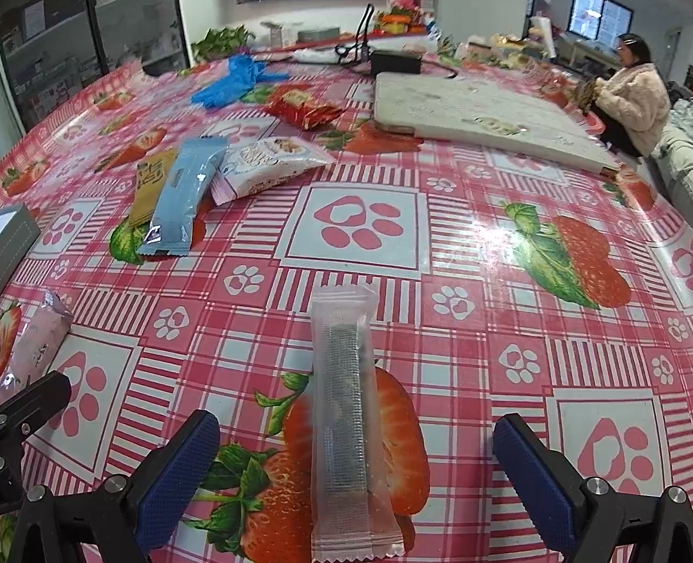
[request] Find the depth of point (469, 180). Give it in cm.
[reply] The depth is 20.3 cm.
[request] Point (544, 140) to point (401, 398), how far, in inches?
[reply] Around 10.5 in, point to point.
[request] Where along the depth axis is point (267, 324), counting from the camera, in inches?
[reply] 5.2 in from the camera.
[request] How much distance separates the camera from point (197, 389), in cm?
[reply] That's 11.4 cm.
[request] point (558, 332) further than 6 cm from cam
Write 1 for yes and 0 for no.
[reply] 1
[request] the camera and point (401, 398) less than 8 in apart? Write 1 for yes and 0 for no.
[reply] 1
